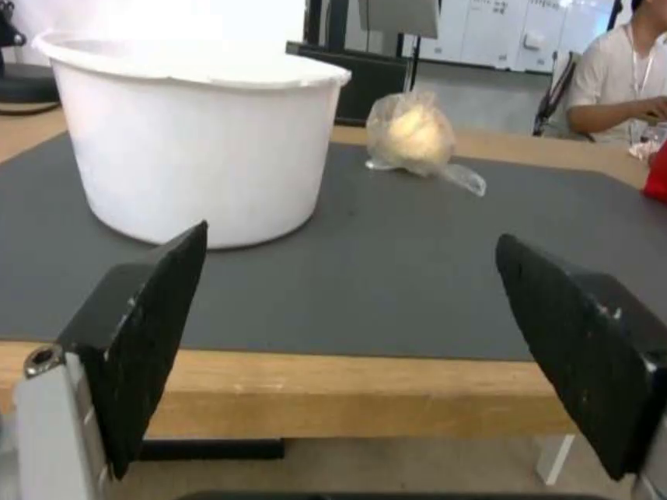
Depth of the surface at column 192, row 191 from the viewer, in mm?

About 226 mm.

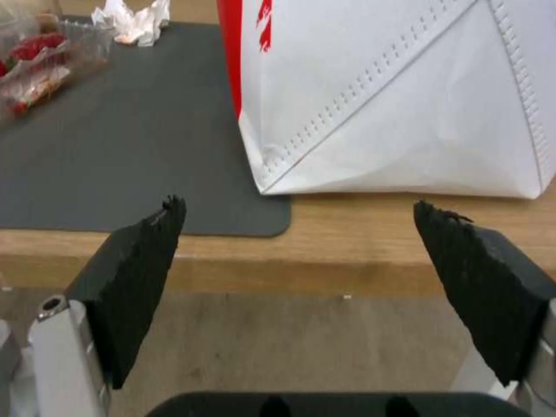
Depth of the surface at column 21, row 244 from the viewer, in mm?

About 162 mm.

